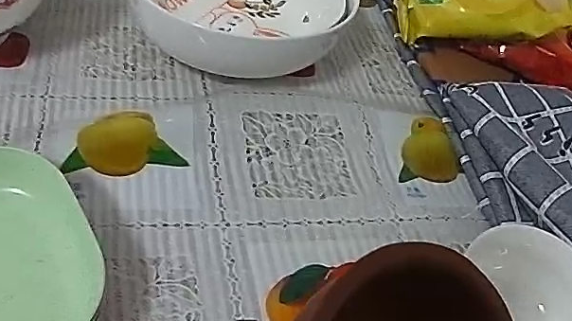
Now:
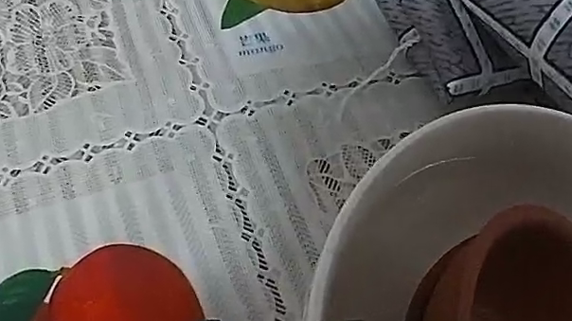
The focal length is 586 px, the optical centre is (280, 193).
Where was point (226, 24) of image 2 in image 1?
[400, 180]
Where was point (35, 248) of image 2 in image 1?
[319, 257]
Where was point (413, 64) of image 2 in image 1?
[484, 214]
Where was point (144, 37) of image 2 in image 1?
[364, 177]
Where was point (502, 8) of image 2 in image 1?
[529, 191]
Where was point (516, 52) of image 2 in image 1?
[533, 213]
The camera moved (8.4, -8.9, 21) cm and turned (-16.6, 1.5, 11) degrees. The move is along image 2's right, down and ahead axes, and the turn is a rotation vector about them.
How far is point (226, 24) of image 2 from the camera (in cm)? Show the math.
Match in image 1: (400, 180)
Lens distortion: too large to triangulate
Estimated depth ~ 20.8 cm
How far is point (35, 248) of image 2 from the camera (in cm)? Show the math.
Match in image 1: (319, 257)
Lens distortion: too large to triangulate
Estimated depth ~ 16.2 cm
